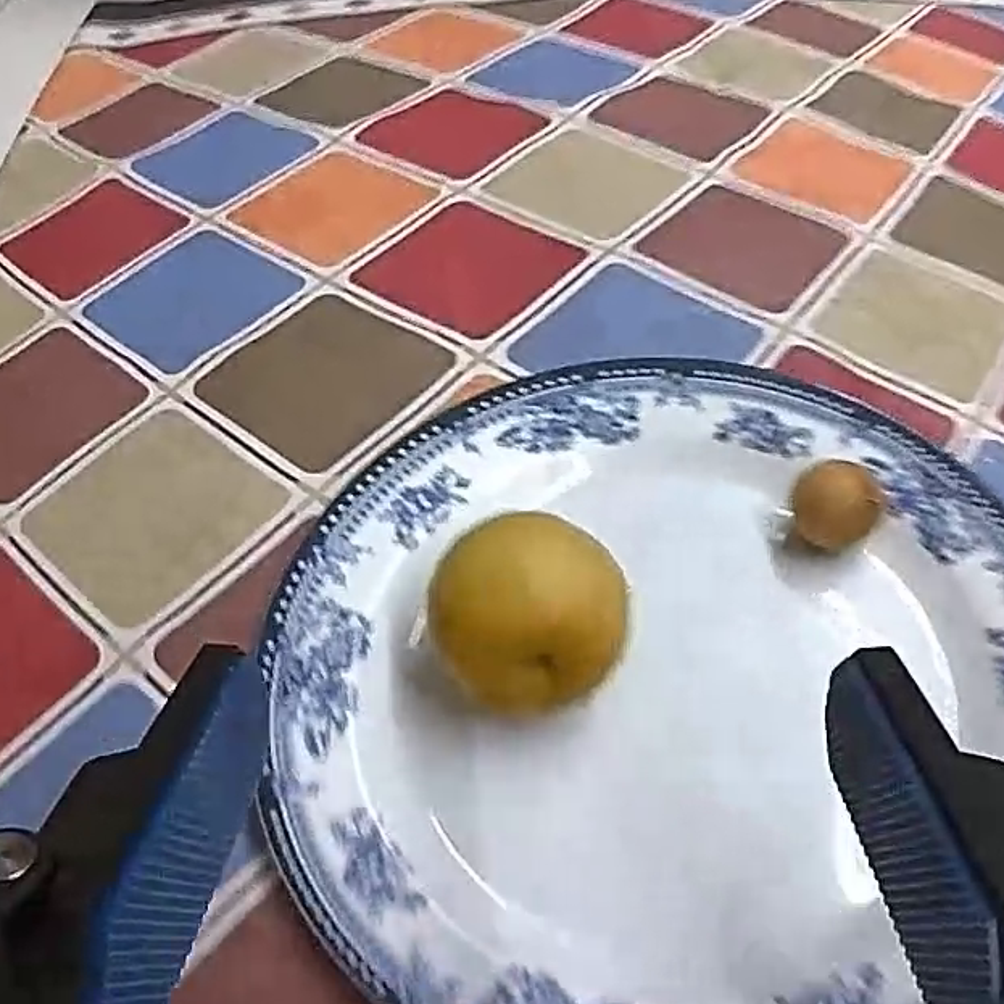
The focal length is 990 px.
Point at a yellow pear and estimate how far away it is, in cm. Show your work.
Location: (526, 609)
Opposite edges: (456, 541), (597, 682)
Size in the image = sqrt((597 - 456)**2 + (682 - 541)**2) = 199 px
Real size ~ 4.6 cm
Depth = focal length * real size / size in the image = 990 * 4.6 / 199 = 22.9 cm
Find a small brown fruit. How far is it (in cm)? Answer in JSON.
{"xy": [840, 502], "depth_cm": 26.3}
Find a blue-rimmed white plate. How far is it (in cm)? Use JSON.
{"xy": [624, 901], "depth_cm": 20.5}
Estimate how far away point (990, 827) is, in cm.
8.1
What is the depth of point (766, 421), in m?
0.300
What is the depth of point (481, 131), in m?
0.445
